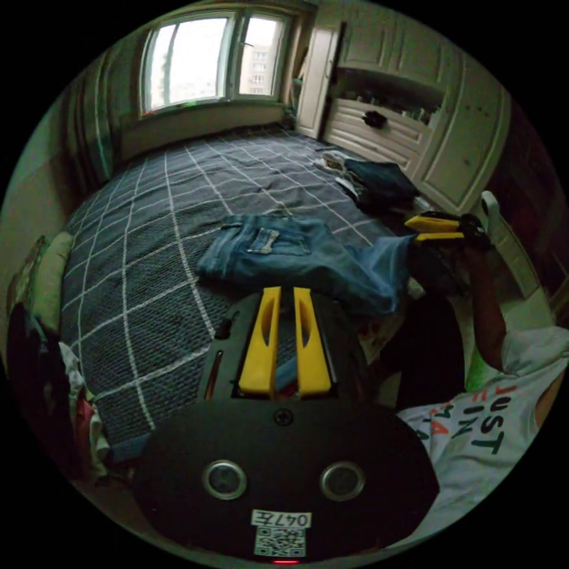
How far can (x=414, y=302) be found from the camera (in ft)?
1.845

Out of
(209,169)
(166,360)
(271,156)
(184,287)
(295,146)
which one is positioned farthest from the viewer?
(295,146)

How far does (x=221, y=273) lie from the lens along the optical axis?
0.436 m

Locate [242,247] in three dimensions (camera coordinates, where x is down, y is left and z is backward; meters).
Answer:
(-0.121, 0.127, -0.462)

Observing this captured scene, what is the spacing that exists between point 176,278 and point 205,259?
10.4cm

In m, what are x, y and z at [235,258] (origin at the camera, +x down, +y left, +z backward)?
(-0.086, 0.142, -0.441)

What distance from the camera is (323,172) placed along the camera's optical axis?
1060mm

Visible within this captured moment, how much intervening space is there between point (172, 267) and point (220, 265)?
0.583 feet

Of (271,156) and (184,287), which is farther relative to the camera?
(271,156)

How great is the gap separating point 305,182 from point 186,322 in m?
1.009

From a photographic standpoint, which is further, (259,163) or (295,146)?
(295,146)

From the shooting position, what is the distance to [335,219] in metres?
0.744

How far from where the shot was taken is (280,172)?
0.966 meters

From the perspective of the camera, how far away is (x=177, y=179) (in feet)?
2.573

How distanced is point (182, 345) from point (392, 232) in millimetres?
1037

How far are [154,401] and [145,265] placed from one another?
0.423 metres

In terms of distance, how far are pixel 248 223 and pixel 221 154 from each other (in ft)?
3.918

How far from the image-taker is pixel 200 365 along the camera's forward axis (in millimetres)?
318

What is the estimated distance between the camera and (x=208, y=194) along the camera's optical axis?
70.4cm

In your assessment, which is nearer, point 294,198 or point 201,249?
point 201,249

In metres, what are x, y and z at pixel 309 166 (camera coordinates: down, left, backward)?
(-0.970, -0.175, -1.105)

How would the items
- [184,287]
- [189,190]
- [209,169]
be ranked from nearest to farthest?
[184,287]
[189,190]
[209,169]

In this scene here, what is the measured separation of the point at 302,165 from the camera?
1.104m
